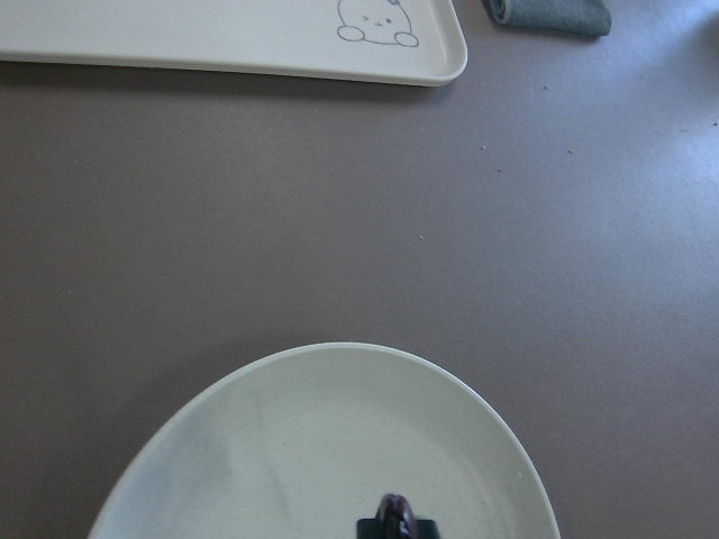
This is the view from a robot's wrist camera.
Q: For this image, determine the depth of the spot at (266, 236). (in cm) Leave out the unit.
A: 26.7
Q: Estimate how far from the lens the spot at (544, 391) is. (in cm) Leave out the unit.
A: 30.1
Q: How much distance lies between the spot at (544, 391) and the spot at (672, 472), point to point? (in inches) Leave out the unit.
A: 4.0
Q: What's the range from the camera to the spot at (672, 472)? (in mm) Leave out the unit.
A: 317
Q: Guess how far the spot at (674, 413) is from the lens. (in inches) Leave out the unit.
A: 13.1
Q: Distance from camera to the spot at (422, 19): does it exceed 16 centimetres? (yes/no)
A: yes
